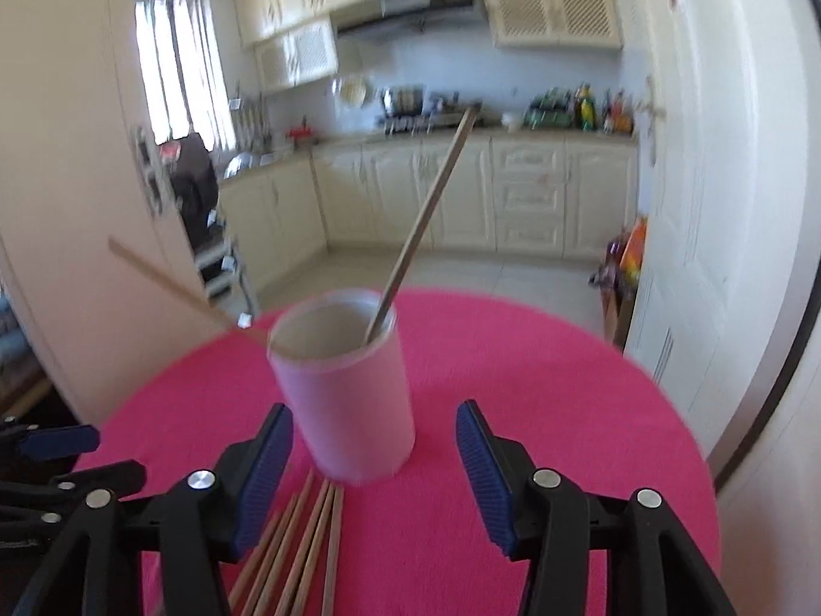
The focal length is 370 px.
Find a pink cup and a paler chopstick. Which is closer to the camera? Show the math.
Pink cup: at (343, 390), depth ≈ 20.1 cm
Paler chopstick: at (298, 610), depth ≈ 15.8 cm
Depths: 15.8 < 20.1
Closer: paler chopstick
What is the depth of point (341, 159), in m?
2.180
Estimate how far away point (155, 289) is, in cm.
47.4
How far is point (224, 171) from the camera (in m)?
2.110
